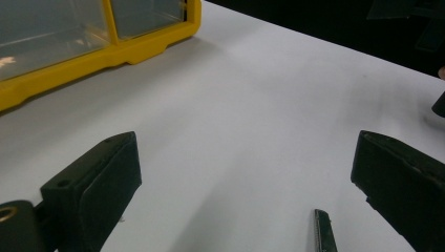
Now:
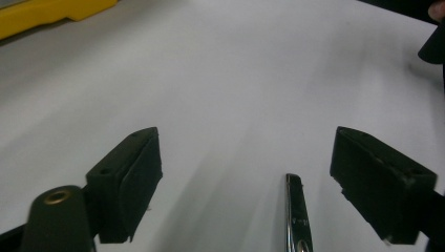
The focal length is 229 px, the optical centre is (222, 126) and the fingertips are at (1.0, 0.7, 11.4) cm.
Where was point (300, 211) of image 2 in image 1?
[330, 244]
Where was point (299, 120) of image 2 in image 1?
[324, 161]
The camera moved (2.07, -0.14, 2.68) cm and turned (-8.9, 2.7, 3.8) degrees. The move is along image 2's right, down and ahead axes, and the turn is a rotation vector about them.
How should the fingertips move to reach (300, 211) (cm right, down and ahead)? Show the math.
Match in image 1: (330, 244)
Lens distortion: small
Corrected for the turn = (330, 244) rotated by (8.9, -2.7, -3.8) degrees = (317, 194)
Parallax in x = 317 - 300 = 17 px
Pixels from centre = 317 - 222 = 95 px
Depth = (focal length × move right - pixels from centre × move ahead) / parallax = (229 × 2.07 - 95 × 2.68) / 17 = (474.03 - 254.6) / 17 = 219.43 / 17 = 12.9 cm
Right of the camera = (x - centre x) × depth / focal length = (300 - 222) × 12.9 / 229 = 4.4 cm
Down from the camera = (y - centre y) × depth / focal length = (211 - 126) × 12.9 / 229 = 4.8 cm
From the fingertips = (right, down, depth) - fingertips = (4.4, 4.8, 12.9) - (1.0, 0.7, 11.4) = (3.4, 4.1, 1.5) cm
Between the fingers? no
